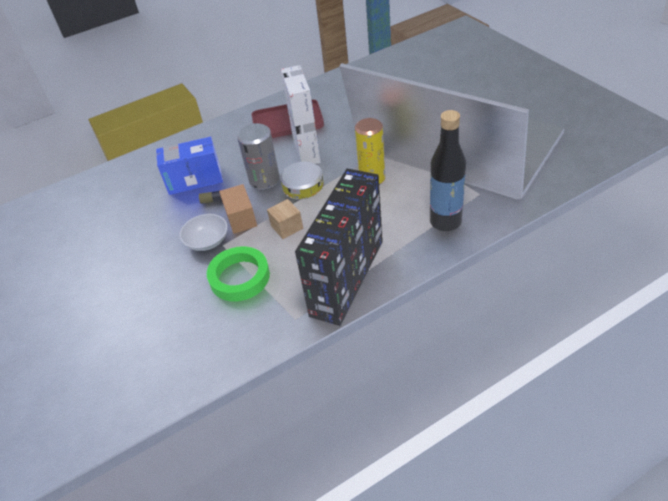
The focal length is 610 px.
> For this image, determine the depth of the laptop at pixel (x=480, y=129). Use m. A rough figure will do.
1.05 m.
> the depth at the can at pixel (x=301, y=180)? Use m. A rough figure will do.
1.20 m.
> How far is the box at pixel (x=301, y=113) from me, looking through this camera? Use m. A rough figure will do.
1.20 m.
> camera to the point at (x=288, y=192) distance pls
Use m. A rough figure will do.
1.21 m.
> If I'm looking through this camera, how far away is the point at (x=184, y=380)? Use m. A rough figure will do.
0.95 m.
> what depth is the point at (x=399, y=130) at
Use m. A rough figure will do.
1.18 m.
